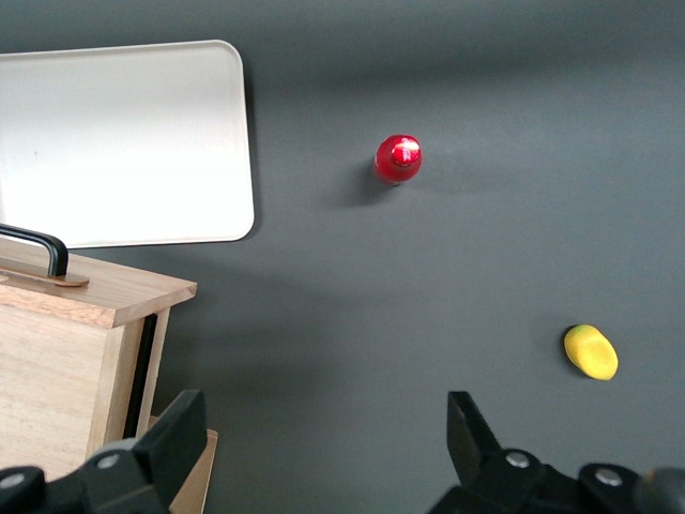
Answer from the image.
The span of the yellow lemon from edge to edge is 0.052 m.
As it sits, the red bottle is 0.170 m tall.
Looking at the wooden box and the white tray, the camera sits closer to the wooden box.
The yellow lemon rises 0.041 m from the tabletop.
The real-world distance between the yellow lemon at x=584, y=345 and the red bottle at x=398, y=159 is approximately 0.385 m.
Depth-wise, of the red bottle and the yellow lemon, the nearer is the red bottle.
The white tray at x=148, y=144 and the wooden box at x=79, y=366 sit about 0.340 m from each other.
